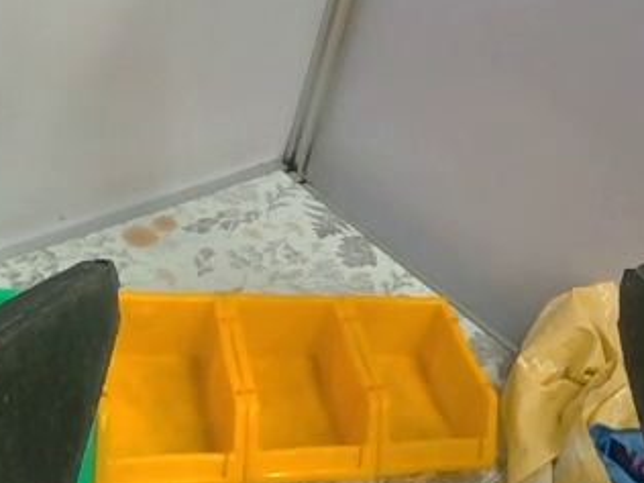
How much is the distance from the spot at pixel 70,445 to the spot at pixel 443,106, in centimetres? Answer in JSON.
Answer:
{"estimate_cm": 96.8}
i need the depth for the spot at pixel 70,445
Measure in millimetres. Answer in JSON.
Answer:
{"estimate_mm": 134}
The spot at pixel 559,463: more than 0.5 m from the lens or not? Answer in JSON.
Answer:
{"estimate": true}
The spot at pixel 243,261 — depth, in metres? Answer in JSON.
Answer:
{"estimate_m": 1.021}
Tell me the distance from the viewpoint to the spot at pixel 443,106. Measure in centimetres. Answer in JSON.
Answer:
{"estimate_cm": 106.3}
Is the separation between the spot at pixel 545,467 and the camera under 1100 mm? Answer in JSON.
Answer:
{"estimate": true}
